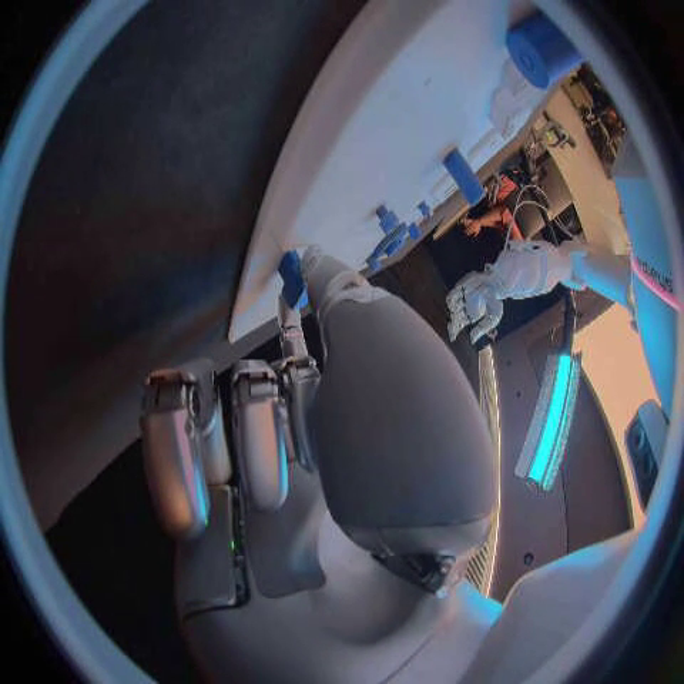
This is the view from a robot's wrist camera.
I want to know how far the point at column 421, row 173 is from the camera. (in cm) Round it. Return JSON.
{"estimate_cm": 11}
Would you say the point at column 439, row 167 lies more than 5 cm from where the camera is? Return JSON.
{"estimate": true}
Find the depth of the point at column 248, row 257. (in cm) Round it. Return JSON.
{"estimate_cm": 9}
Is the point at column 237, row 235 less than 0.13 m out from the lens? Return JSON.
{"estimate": true}
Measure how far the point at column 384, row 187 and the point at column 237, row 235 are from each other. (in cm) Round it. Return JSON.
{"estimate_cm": 9}
